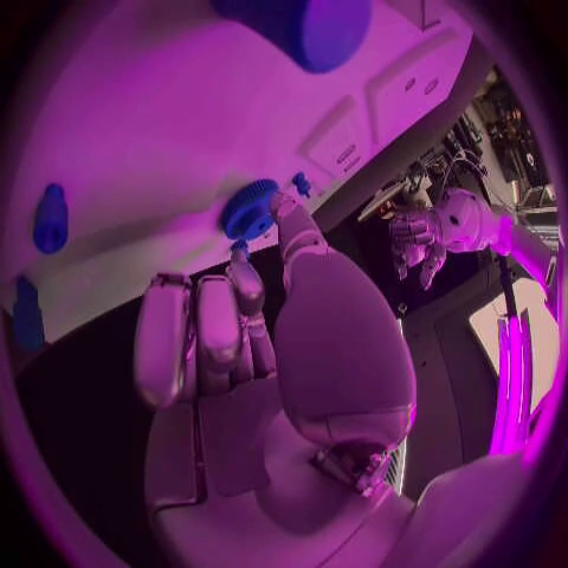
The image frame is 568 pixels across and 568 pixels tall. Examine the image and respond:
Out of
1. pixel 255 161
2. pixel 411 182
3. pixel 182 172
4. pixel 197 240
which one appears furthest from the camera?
pixel 411 182

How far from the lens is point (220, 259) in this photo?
0.662ft

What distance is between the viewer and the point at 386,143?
16.6cm

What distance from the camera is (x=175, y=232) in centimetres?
9.8

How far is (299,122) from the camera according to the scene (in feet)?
0.272

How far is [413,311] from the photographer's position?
88.29 inches

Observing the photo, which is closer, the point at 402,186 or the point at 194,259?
the point at 194,259

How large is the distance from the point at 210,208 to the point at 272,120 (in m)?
0.065

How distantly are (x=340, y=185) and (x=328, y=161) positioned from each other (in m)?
0.120

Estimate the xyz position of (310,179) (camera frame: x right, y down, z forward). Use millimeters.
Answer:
(35, -93, 163)

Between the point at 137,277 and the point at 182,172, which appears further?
the point at 137,277

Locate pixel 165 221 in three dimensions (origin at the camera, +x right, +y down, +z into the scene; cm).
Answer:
(-7.0, -3.0, 8.0)

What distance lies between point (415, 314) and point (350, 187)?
2985 millimetres

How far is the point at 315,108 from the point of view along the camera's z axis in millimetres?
77

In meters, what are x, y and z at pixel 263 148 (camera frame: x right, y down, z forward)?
(-0.010, -0.069, 0.088)

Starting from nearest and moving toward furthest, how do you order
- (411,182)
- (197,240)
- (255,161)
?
(255,161)
(197,240)
(411,182)

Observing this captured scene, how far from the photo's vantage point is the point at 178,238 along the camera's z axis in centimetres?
10.6

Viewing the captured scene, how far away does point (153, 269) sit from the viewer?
11.2cm

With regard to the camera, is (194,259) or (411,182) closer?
(194,259)

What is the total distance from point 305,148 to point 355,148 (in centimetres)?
7.1

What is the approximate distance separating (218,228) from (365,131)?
16.1 cm

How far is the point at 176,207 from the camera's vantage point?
0.256ft

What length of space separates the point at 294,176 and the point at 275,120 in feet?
0.232
